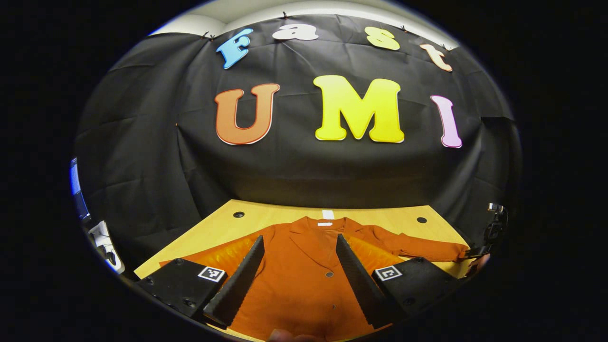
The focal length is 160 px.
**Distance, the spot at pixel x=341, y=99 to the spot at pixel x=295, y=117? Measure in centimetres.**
19.3 centimetres.

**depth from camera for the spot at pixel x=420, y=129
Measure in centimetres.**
44.9 centimetres.

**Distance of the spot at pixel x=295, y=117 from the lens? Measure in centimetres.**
55.4 centimetres.

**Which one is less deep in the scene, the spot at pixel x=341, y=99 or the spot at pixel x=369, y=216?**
The spot at pixel x=341, y=99.

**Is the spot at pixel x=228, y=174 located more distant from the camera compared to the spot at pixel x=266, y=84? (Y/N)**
Y.

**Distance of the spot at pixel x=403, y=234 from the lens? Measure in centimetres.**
44.3 centimetres.

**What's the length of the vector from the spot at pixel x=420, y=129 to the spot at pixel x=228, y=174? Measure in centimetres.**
90.6 centimetres.

